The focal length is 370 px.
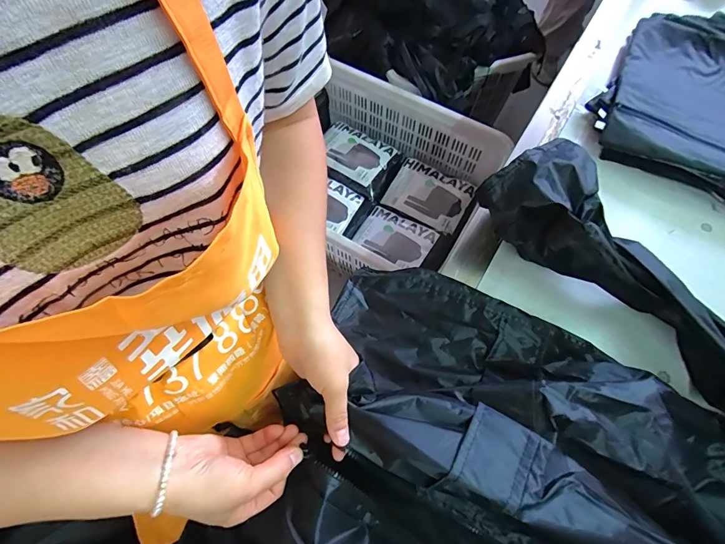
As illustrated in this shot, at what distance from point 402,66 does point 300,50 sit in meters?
1.05

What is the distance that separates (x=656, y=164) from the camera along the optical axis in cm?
53.0

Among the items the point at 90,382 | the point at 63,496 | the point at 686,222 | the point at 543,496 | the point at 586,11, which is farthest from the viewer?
the point at 586,11

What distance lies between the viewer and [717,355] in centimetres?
38.7

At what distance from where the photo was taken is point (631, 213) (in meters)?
0.53

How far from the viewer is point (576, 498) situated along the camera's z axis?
0.31 metres

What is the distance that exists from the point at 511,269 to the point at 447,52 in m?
0.96

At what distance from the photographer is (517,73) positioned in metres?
1.35

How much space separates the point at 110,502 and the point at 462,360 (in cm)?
35.1

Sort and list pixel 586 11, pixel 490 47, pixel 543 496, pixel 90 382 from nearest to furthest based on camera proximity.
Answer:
pixel 90 382 → pixel 543 496 → pixel 490 47 → pixel 586 11

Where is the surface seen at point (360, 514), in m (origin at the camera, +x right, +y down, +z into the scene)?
(-0.002, 0.215, 0.330)

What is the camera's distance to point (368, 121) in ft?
4.36

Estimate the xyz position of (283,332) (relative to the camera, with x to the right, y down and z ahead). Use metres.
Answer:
(-0.071, 0.055, 0.336)

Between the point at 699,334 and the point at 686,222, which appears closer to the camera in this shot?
the point at 699,334

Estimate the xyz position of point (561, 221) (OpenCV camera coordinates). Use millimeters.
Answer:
(220, -55, 409)

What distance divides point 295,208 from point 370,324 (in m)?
0.19

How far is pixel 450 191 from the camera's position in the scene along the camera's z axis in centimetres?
123.0

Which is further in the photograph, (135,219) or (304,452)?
(304,452)

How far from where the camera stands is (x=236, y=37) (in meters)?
0.19

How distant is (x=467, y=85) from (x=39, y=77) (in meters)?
1.27

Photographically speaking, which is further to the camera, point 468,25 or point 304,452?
point 468,25

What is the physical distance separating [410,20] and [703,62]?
85.6 centimetres

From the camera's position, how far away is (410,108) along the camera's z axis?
3.990 ft
